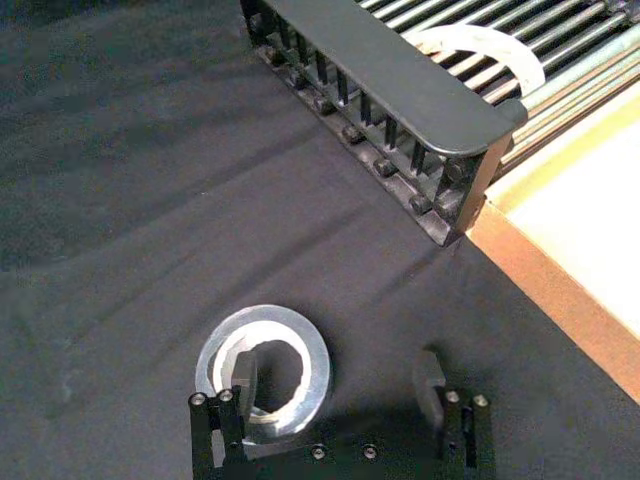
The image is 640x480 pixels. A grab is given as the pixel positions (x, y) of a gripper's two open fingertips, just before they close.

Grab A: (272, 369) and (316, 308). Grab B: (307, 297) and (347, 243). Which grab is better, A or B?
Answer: A

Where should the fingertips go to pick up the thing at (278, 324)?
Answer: [[269, 373], [320, 305]]

